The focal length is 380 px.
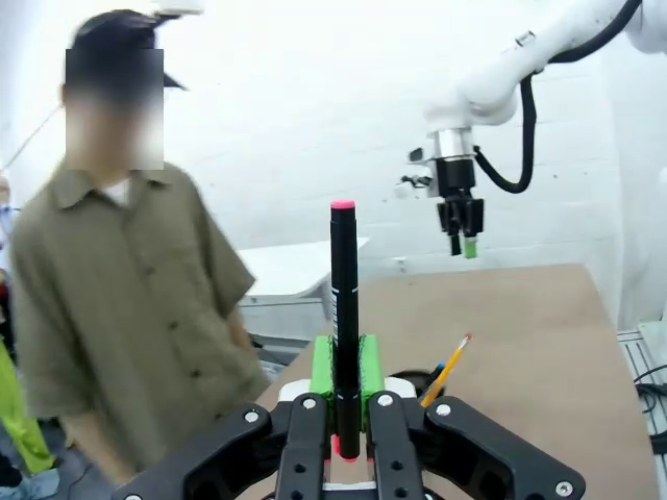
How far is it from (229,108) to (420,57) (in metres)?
1.233

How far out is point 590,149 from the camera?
4.515 ft

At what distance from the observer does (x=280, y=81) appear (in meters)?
2.002

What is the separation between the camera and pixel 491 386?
48.8 cm

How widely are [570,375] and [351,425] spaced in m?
0.480

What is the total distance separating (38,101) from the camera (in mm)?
2560

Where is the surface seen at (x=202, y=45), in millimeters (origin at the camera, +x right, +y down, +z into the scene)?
(-849, -1368, 2095)

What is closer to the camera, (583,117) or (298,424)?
(298,424)

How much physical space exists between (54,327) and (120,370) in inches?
4.22

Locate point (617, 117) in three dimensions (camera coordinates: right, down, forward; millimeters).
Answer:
(1260, -612, 1251)

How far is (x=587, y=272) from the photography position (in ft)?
2.396

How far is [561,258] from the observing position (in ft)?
5.279

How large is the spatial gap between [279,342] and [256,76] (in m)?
1.811

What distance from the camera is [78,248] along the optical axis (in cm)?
41.6

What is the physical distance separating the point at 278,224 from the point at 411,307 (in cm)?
168.2

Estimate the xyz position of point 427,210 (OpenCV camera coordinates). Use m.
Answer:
(0.484, -0.227, 1.882)

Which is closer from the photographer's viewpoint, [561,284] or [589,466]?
[589,466]

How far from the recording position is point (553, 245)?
1610 millimetres

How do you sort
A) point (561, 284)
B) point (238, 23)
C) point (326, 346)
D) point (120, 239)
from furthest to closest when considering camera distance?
point (238, 23), point (561, 284), point (120, 239), point (326, 346)

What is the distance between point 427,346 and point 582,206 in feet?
4.476

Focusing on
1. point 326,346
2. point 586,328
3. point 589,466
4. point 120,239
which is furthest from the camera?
point 586,328

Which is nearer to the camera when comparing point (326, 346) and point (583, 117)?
point (326, 346)

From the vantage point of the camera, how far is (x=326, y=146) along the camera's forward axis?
6.662ft
